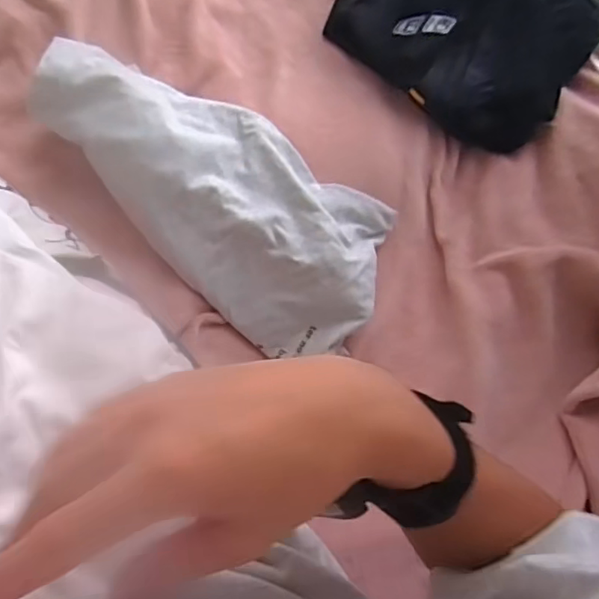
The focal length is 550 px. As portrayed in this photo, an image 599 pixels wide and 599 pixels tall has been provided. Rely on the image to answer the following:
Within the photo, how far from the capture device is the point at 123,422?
195mm

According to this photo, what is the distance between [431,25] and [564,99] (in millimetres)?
146

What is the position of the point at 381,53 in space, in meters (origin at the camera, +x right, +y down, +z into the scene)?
(0.073, -0.238, 0.599)

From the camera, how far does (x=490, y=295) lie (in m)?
0.55

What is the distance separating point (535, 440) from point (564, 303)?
12.4 cm

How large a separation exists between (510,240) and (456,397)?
0.16 meters

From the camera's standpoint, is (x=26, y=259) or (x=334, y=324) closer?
(x=26, y=259)

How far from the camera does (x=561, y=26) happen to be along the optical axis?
594 mm

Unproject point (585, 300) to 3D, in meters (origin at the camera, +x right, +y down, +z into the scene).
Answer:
(0.243, 0.007, 0.536)

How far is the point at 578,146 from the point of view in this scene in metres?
0.57

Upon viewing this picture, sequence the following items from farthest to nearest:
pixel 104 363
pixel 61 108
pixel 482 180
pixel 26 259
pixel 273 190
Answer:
pixel 482 180 → pixel 273 190 → pixel 61 108 → pixel 26 259 → pixel 104 363

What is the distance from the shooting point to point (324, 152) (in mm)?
570

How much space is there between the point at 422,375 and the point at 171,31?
1.320ft

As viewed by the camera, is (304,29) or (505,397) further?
(304,29)

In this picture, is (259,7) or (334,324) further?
(259,7)

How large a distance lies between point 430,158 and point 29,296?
421mm

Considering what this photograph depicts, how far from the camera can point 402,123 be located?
0.58 meters

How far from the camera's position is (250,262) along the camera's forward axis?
48.9 cm

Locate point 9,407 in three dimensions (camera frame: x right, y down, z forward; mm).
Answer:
(-155, 57, 267)

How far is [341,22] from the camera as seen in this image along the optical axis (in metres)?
0.61

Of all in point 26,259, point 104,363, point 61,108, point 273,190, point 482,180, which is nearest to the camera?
point 104,363

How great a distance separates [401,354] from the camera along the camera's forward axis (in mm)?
526

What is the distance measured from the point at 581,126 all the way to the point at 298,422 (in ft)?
1.63
